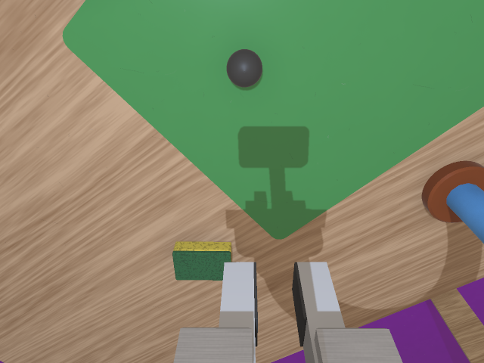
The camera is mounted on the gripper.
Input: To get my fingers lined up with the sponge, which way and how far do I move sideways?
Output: 8.0 cm to the left
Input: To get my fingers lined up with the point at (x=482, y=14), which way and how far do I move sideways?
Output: 24.0 cm to the right
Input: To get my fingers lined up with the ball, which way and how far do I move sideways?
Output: 1.5 cm to the left
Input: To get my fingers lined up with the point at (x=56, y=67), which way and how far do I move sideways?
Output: 23.5 cm to the left
